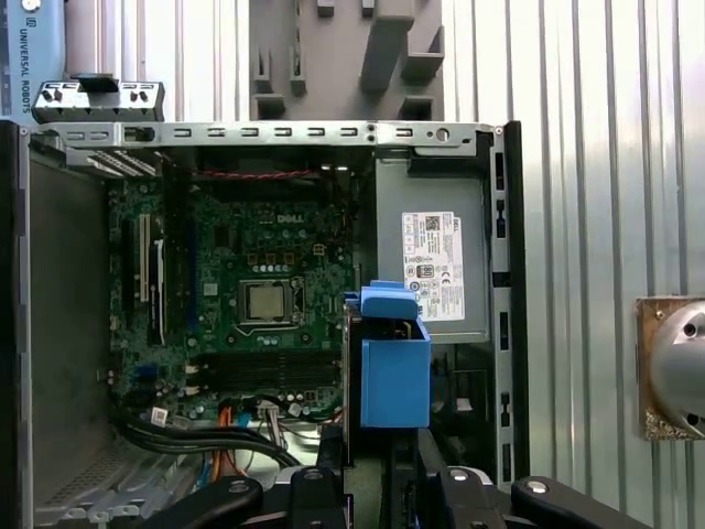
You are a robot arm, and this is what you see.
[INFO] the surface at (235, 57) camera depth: 46.0 cm
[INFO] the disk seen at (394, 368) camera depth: 12.3 cm
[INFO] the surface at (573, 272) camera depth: 48.0 cm
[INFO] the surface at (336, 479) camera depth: 11.5 cm
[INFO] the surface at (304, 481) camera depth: 10.8 cm
